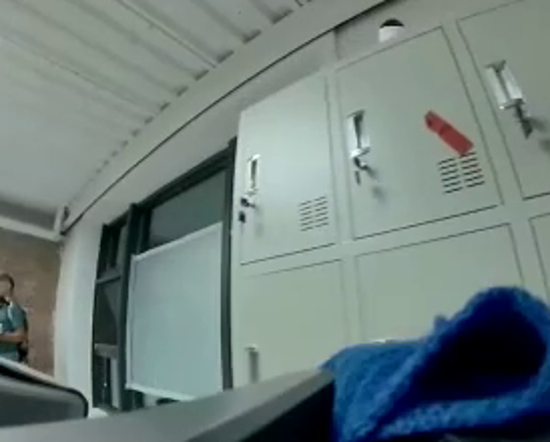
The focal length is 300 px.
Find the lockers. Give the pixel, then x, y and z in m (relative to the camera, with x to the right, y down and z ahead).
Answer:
(506, 201), at (0.341, -0.030, 0.365)

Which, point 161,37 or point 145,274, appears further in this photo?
point 145,274

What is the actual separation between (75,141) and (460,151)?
325.4cm

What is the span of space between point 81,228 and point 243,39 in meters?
3.166

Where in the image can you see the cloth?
(448, 364)

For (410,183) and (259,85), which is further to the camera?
(259,85)

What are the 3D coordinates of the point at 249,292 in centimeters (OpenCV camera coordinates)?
(-5.7, 15.3, 65.7)

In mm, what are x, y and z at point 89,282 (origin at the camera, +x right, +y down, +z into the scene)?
(-2216, 699, 3450)

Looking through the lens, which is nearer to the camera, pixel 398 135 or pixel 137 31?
pixel 398 135

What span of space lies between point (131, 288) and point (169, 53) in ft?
6.820

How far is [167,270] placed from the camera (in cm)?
249.0

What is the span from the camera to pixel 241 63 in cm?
182.0

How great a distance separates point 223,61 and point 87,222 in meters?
2.843

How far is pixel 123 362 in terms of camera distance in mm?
2578

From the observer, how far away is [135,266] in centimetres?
292.5

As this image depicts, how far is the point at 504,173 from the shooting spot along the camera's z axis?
376 mm

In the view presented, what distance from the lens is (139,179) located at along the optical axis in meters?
2.870

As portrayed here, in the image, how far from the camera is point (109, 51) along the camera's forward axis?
183.1cm

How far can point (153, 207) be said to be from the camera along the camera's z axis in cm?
309.6
